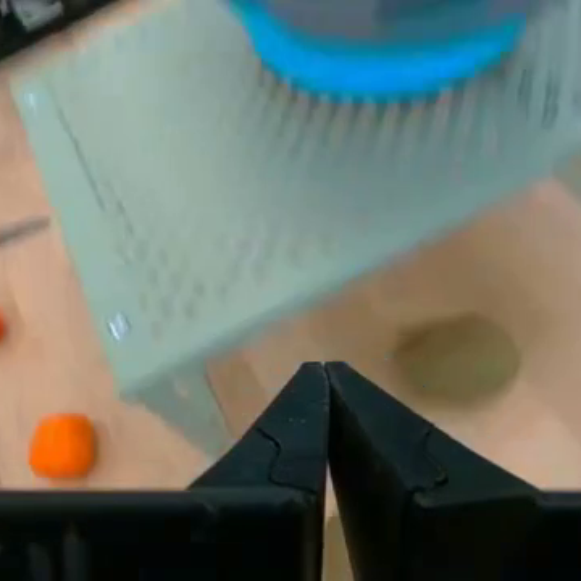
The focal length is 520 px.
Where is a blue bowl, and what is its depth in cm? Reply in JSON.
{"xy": [344, 70], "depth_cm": 22.7}
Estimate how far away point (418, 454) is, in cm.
6.6
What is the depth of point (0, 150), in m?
0.53
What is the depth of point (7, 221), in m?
0.47
